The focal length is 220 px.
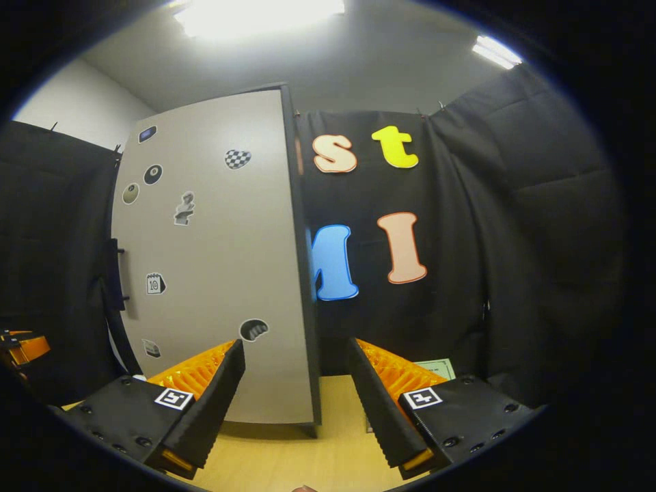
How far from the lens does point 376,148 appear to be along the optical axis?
91.9 centimetres

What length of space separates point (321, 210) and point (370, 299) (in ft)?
1.47

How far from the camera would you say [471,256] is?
75.1cm

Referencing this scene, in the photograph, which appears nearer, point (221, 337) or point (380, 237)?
point (221, 337)

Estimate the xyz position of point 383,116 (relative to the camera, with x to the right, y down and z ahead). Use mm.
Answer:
(323, -778, 955)

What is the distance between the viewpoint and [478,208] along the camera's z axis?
72.4 centimetres

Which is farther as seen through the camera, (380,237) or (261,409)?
(380,237)

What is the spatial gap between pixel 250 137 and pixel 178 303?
0.34 metres

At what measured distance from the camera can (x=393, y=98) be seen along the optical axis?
0.99 m

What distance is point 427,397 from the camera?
6.2cm

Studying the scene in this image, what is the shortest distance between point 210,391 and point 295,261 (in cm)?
23.1

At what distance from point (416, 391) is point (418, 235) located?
0.85 metres

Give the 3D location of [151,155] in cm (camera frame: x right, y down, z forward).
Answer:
(-35.4, -22.2, 30.4)

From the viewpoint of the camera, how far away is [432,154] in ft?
2.88

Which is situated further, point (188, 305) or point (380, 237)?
point (380, 237)

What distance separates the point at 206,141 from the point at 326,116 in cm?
87.6

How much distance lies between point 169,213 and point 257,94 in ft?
1.10

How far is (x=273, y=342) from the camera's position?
27.4 centimetres

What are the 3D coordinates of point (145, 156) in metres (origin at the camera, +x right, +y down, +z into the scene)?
(-0.371, -0.222, 0.303)

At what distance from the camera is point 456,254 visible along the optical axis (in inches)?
30.91

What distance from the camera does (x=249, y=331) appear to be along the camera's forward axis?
27.5cm
